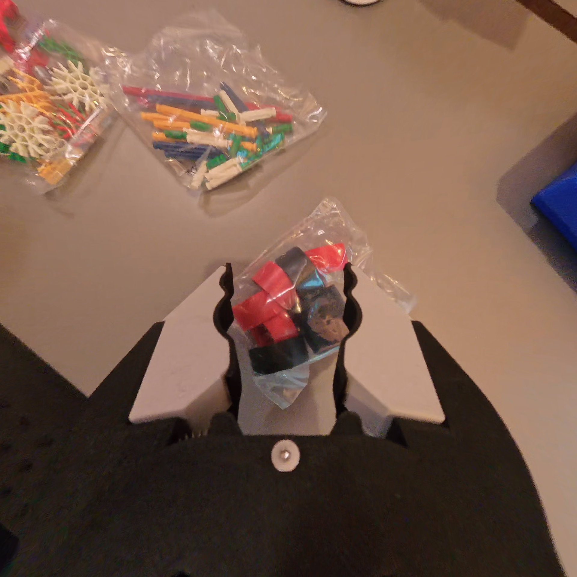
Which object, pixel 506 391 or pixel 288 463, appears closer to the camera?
pixel 288 463

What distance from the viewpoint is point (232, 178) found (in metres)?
0.203

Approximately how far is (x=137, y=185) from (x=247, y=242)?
0.357 ft

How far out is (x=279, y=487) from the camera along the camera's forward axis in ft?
0.147

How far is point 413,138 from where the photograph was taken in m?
0.210

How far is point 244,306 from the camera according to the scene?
16.7 cm

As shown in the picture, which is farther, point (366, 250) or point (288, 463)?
point (366, 250)

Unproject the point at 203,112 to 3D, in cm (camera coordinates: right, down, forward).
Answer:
(-7.1, -14.8, 20.3)

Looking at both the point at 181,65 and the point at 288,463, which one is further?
the point at 181,65

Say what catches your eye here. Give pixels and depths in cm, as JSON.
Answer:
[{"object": "rod bag", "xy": [215, 131], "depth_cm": 19.8}, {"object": "blue box", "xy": [559, 203], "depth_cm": 17.0}, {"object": "wheel bag", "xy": [293, 309], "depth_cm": 16.4}]

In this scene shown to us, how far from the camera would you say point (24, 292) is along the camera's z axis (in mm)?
208

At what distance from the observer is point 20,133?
0.188 m

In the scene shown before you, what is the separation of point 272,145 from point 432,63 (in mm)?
160

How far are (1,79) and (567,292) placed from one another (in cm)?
48.4

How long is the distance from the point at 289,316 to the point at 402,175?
0.158 metres

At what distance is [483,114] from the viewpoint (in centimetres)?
21.0

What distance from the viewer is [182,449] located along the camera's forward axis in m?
0.050

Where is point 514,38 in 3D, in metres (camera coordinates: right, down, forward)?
(0.198, -0.219, 0.212)
